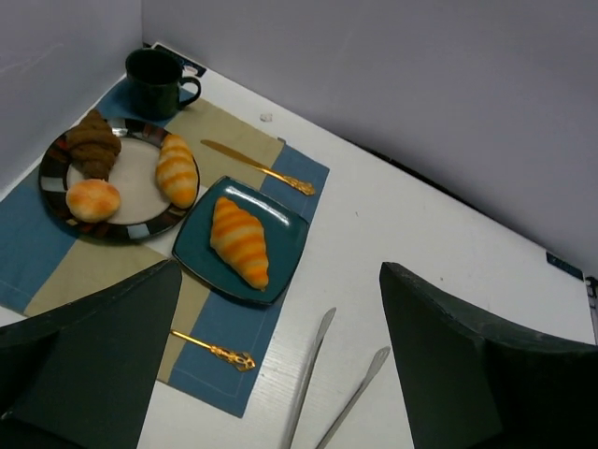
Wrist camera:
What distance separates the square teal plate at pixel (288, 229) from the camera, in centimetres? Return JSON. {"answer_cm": 61.2}
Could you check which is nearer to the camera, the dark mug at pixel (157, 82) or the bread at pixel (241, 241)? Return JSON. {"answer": "bread"}
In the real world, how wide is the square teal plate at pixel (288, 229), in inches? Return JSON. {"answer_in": 7.3}
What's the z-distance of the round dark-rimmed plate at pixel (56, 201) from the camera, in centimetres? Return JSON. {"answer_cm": 50.5}
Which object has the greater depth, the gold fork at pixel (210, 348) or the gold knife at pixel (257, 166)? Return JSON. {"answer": "gold knife"}
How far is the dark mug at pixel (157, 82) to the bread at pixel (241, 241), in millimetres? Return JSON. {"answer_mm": 324}
